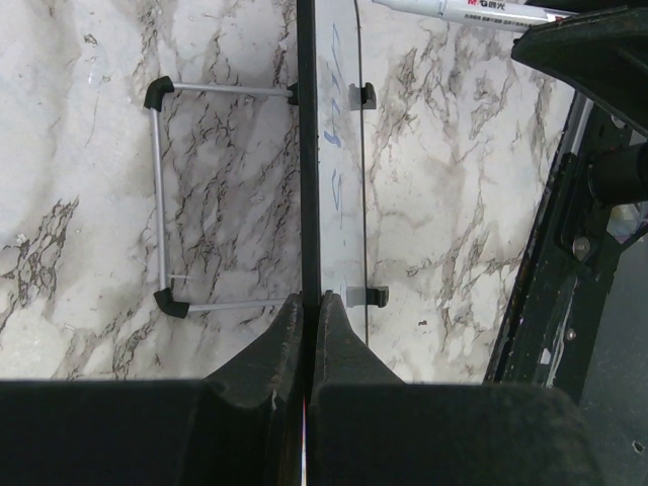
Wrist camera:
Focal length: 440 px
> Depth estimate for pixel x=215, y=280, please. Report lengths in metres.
0.309 m from the camera.
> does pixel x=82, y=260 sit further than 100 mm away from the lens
Yes.
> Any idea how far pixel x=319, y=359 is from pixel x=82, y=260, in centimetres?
Roughly 23.8 cm in a straight line.
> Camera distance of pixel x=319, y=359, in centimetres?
Its depth is about 8.8 cm.
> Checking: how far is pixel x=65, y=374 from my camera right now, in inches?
10.5 in from the camera.
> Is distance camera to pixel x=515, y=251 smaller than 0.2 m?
No.
